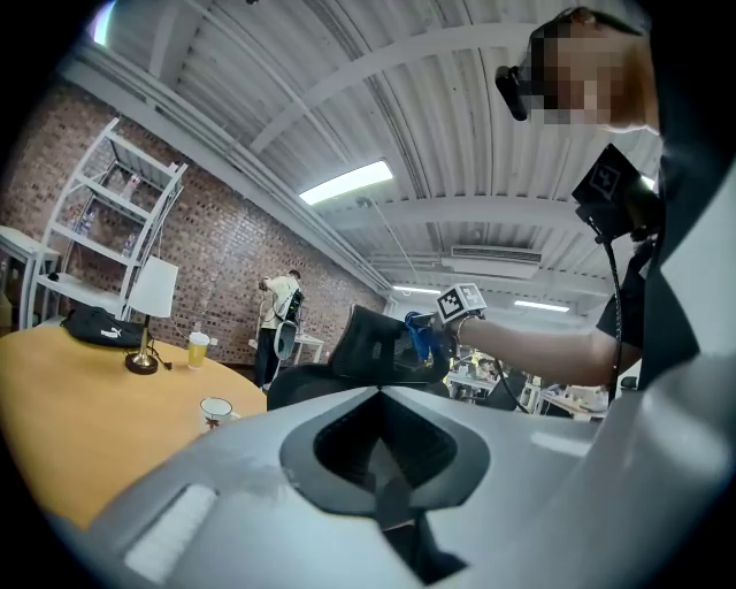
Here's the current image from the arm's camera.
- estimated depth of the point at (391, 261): 375 centimetres
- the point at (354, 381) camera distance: 33 centimetres
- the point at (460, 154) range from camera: 136 centimetres
